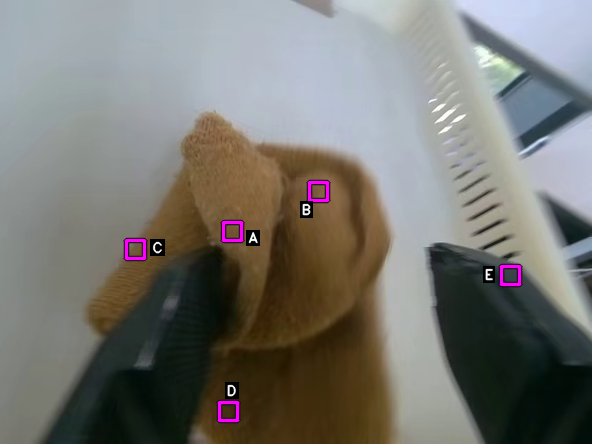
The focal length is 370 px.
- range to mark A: 9 centimetres
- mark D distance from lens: 10 centimetres
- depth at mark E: 7 centimetres
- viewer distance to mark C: 10 centimetres
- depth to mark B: 12 centimetres
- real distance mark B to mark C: 6 centimetres
